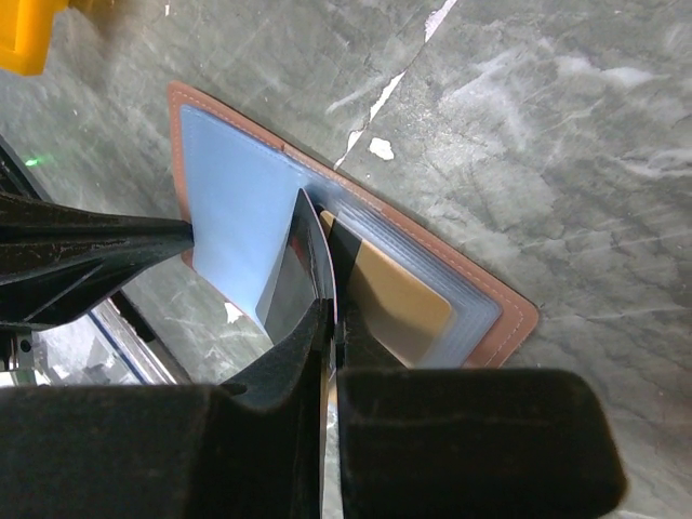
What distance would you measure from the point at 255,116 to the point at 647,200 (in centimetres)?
12.8

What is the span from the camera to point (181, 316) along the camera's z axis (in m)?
0.277

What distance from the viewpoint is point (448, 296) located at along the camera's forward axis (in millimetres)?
127

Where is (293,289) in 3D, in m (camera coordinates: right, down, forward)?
(-0.025, 0.013, 0.173)

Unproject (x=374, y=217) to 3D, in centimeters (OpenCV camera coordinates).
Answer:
(0.7, -1.3, 14.0)

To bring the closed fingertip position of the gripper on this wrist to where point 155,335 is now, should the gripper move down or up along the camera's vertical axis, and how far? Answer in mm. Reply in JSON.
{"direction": "down", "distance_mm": 48}

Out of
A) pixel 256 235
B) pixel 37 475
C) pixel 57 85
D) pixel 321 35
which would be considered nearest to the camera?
pixel 37 475

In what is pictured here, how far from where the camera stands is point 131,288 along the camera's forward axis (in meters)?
0.310

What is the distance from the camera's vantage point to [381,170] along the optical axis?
13.6 centimetres

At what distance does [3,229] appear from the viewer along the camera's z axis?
15.9 cm

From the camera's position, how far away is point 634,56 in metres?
0.087

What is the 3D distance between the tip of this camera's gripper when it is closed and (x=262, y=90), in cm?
8.2

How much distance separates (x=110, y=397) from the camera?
33mm

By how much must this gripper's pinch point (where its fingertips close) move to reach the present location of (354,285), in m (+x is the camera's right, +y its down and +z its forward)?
(0.003, -0.007, -0.004)

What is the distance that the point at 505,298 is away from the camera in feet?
0.413

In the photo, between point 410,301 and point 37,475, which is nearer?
point 37,475

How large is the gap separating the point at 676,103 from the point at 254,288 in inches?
6.50

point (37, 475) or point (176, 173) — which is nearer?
point (37, 475)

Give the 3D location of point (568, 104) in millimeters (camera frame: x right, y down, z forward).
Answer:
(50, -35, 98)

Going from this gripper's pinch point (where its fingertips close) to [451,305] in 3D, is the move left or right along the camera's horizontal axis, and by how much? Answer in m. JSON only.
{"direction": "right", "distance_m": 0.032}

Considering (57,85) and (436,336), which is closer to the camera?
(436,336)

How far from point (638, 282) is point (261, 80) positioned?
132 mm

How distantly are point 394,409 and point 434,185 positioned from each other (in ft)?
0.337

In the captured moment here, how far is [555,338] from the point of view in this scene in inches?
4.92

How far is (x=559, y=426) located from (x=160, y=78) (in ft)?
0.664

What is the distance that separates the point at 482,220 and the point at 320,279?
6.0cm

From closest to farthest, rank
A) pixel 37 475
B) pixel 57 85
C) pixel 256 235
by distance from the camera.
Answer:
pixel 37 475 → pixel 256 235 → pixel 57 85
